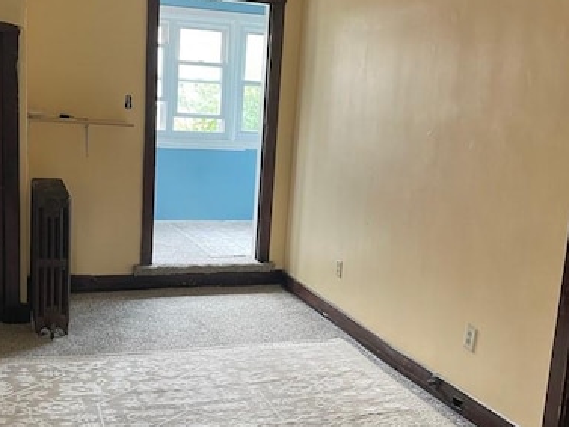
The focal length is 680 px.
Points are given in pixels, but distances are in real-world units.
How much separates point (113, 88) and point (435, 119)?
222cm

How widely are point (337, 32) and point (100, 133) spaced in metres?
1.69

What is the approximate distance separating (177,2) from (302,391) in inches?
194

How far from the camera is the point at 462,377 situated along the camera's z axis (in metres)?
3.15

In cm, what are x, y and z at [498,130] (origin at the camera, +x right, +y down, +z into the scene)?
(91, -35, 294)

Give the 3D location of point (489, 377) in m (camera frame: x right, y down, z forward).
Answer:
(0.89, 0.71, 2.99)

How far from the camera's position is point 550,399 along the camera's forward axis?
267cm

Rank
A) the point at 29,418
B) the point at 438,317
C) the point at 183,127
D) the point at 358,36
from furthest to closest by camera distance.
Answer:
the point at 183,127, the point at 358,36, the point at 438,317, the point at 29,418

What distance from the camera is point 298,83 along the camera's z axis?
496 cm

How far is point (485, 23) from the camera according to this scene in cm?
304

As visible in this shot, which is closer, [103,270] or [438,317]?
[438,317]

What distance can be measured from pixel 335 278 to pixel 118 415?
74.6 inches

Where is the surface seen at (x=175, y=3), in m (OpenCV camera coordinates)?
(-1.11, -2.15, 6.99)

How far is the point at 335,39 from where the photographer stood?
4.41m

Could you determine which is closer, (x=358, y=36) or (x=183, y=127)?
(x=358, y=36)

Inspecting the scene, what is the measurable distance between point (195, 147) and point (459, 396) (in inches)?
189

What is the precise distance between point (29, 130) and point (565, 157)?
3209mm

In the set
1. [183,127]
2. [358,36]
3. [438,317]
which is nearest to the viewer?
[438,317]

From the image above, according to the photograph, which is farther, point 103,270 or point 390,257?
point 103,270

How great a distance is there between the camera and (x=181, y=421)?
2.85m

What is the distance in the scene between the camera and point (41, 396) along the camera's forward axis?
2.99 metres

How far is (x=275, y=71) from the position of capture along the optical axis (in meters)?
4.90

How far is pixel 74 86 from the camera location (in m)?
4.42
